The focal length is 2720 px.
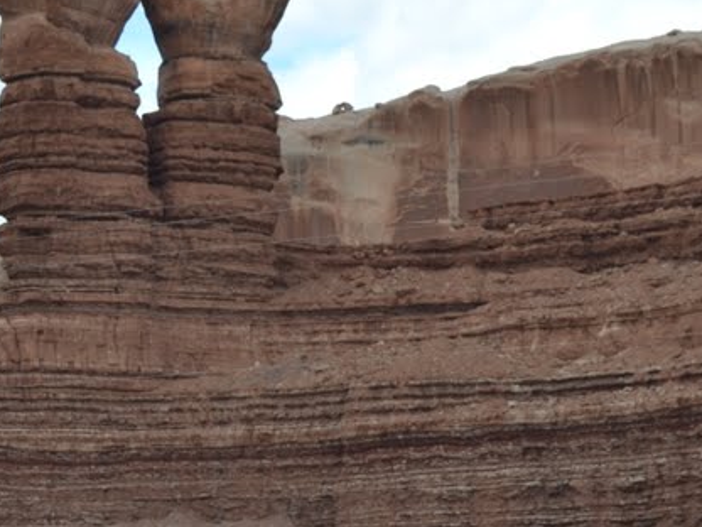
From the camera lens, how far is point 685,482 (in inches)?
3025

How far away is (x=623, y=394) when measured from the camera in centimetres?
8032

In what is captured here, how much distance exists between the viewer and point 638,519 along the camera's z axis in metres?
77.8

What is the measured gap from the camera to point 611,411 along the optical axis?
7960 cm

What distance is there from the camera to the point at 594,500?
7905 cm

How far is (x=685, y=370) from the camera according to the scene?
3104 inches

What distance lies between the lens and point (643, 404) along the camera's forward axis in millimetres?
78957

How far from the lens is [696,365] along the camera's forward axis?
7872cm

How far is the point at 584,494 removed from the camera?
79413 millimetres
